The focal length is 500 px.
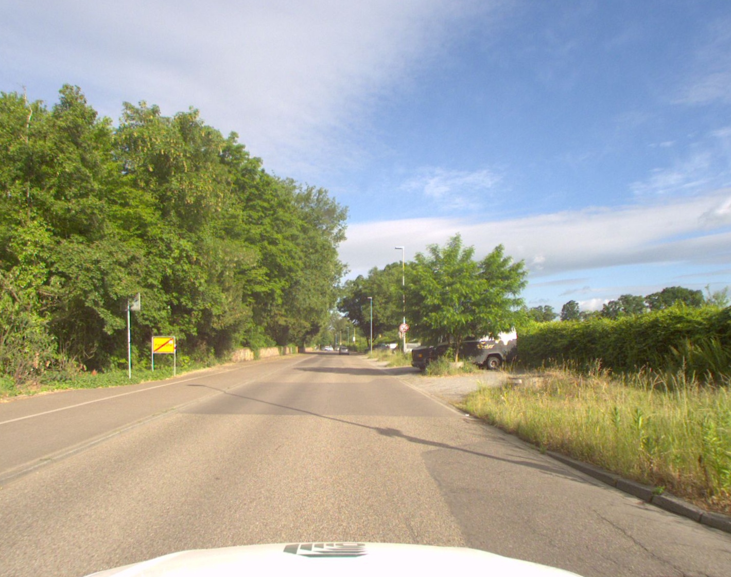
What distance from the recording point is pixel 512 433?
27.7 ft

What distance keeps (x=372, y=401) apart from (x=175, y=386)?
719cm

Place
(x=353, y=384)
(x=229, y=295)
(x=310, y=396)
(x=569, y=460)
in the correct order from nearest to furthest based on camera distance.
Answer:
(x=569, y=460) → (x=310, y=396) → (x=353, y=384) → (x=229, y=295)

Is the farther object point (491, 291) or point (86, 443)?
point (491, 291)

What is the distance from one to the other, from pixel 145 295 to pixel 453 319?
12.9 metres

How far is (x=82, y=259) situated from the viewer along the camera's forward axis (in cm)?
1484

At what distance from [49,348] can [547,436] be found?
49.1 feet

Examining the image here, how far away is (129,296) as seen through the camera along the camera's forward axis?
55.5ft

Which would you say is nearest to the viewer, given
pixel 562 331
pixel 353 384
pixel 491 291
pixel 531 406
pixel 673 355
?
pixel 531 406

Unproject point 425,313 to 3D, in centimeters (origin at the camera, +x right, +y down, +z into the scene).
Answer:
(260, 119, 2295)

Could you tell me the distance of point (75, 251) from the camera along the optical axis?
14977 mm

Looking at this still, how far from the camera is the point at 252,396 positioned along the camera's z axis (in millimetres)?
13577

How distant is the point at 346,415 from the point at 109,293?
410 inches

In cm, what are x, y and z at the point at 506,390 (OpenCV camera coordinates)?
(358, 263, 1301)

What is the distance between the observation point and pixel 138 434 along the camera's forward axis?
7888mm

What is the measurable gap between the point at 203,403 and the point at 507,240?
1528 cm

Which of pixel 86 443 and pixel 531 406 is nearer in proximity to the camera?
pixel 86 443

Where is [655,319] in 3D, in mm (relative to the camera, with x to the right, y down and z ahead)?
(9033, 1042, 16685)

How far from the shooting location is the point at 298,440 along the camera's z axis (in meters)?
7.50

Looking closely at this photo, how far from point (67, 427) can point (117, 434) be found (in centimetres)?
112

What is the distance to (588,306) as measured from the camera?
21.4m

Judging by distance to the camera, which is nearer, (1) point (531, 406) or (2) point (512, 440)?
(2) point (512, 440)

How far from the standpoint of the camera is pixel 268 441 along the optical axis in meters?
7.53
